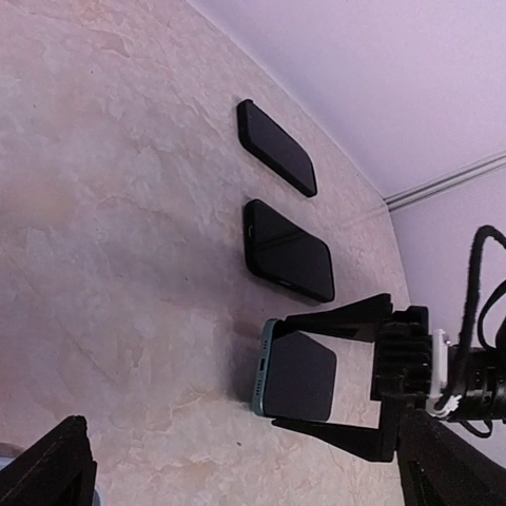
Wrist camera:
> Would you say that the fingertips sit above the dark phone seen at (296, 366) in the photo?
No.
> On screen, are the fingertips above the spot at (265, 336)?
No.
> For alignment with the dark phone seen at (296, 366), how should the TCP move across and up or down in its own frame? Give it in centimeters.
Right 4 centimetres, then down 12 centimetres.
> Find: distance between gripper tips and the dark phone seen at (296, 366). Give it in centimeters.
Approximately 20 centimetres.
